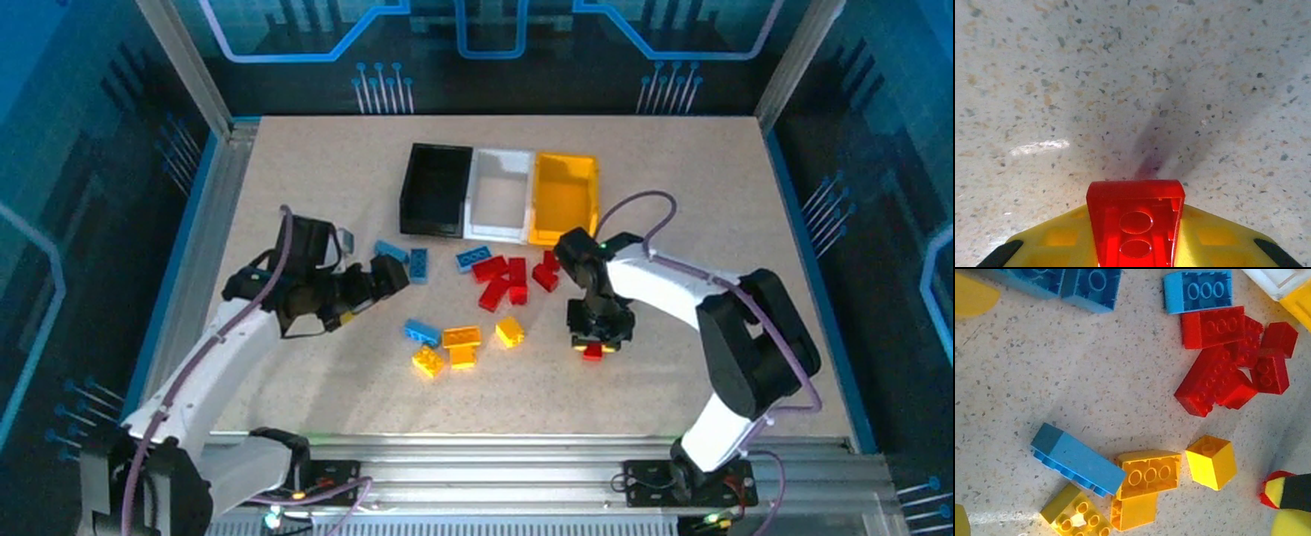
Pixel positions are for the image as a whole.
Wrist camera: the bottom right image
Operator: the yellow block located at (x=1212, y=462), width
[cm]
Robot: I'd say 4 cm.
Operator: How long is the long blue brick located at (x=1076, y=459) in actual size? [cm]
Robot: It comes to about 7 cm.
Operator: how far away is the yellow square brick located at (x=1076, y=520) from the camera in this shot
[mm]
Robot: I'd say 220 mm.
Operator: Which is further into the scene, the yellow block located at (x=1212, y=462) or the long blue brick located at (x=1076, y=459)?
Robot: Farther: the yellow block
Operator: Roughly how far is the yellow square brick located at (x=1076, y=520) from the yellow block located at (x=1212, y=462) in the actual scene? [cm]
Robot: Roughly 14 cm.
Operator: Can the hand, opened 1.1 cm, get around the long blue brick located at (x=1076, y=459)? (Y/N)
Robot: N
